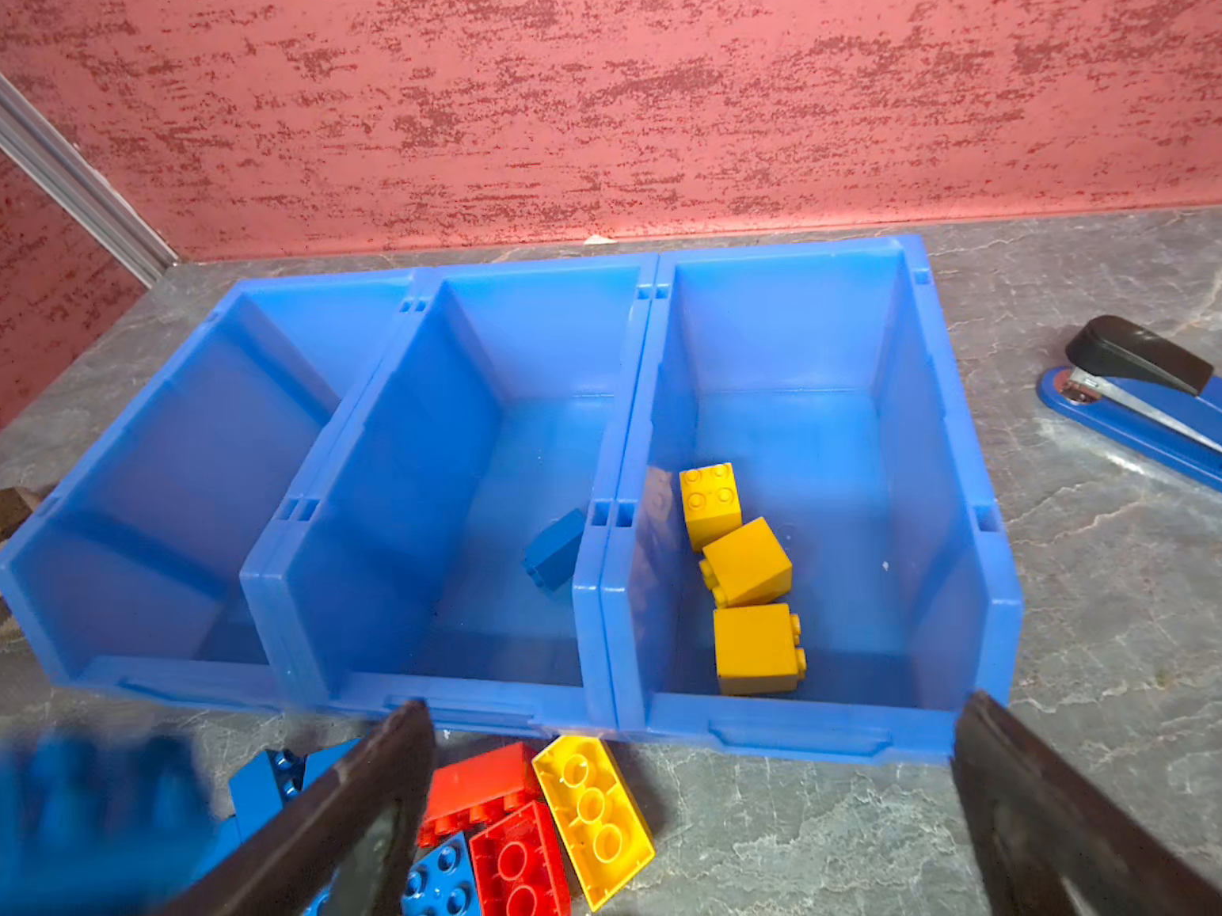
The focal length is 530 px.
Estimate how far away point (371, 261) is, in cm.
58.9
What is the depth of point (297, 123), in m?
0.521
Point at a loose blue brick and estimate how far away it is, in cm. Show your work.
Pixel: (552, 550)
Opposite edges: (543, 589), (559, 518)
Span in the image = √((559 − 543)² + (589 − 518)²) = 73 px
True span ≈ 4.1 cm
Depth = focal length × true span / span in the image = 530 × 4.1 / 73 = 29.8 cm
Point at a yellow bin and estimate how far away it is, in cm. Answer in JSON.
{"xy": [997, 592], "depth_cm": 18.6}
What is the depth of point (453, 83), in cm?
47.4
